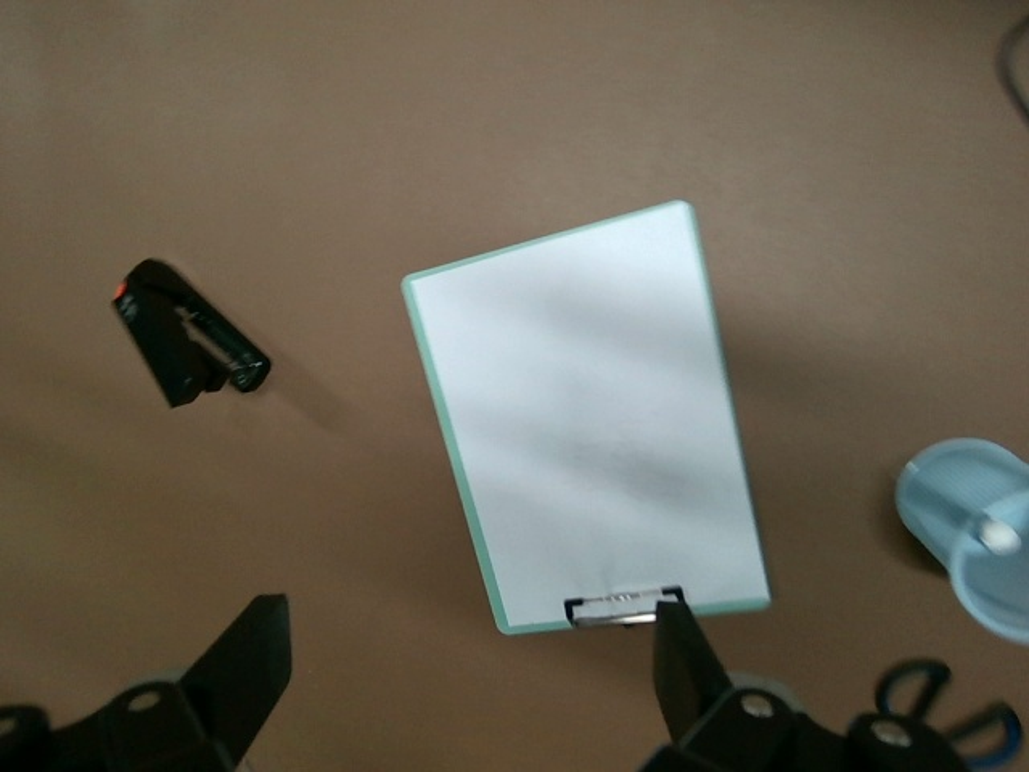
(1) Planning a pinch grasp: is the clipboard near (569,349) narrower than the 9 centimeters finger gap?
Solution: no
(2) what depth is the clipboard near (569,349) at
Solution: 46.7 centimeters
